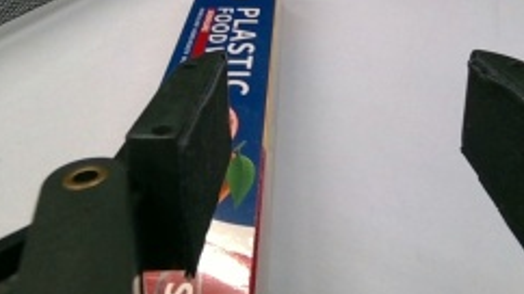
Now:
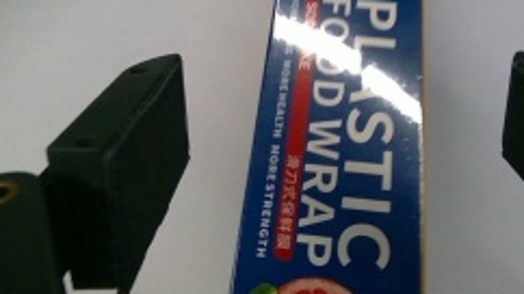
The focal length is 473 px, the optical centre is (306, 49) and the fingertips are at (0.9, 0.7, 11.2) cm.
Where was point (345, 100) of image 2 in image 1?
[227, 40]
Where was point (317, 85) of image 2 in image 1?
[211, 36]
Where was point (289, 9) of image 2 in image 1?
[197, 12]
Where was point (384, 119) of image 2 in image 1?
[248, 46]
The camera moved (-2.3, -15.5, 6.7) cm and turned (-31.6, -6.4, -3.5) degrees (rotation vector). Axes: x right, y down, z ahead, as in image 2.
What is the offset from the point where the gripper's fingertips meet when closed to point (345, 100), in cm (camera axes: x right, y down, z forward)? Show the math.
In image 1: (227, 40)
Lens distortion: small
Corrected for the turn = (227, 40) rotated by (31.6, 6.4, 3.5) degrees = (282, -257)
Parallax in y = -257 - 100 = -357 px
Pixels from centre = -257 - 49 = -306 px
Depth = (focal length × move down - pixels from centre × move ahead) / parallax = (473 × (-15.5) - (-306) × 6.7) / (-357) = (-7331.5 - (-2050.2)) / (-357) = -5281.3 / (-357) = 14.8 cm
Right of the camera = (x - centre x) × depth / focal length = (345 - 306) × 14.8 / 473 = 1.2 cm
Down from the camera = (y - centre y) × depth / focal length = (100 - 49) × 14.8 / 473 = 1.6 cm
From the fingertips = (right, down, depth) - fingertips = (1.2, 1.6, 14.8) - (0.9, 0.7, 11.2) = (0.3, 0.9, 3.6) cm
Between the fingers? no
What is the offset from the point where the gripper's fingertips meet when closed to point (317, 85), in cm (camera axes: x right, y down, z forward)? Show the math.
In image 1: (211, 36)
Lens distortion: small
Corrected for the turn = (211, 36) rotated by (31.6, 6.4, 3.5) degrees = (264, -263)
Parallax in y = -263 - 85 = -348 px
Pixels from centre = -263 - 49 = -312 px
Depth = (focal length × move down - pixels from centre × move ahead) / parallax = (473 × (-15.5) - (-312) × 6.7) / (-348) = (-7331.5 - (-2090.4)) / (-348) = -5241.1 / (-348) = 15.1 cm
Right of the camera = (x - centre x) × depth / focal length = (317 - 306) × 15.1 / 473 = 0.4 cm
Down from the camera = (y - centre y) × depth / focal length = (85 - 49) × 15.1 / 473 = 1.1 cm
From the fingertips = (right, down, depth) - fingertips = (0.4, 1.1, 15.1) - (0.9, 0.7, 11.2) = (-0.5, 0.4, 3.9) cm
Between the fingers? no
